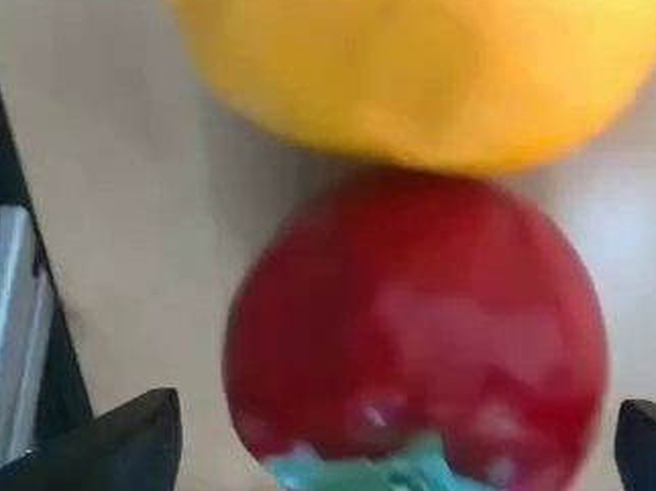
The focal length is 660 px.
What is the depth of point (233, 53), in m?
0.09
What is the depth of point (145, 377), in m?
0.18
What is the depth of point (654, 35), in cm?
8.8
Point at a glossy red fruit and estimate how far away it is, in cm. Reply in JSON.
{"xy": [416, 326], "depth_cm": 9.4}
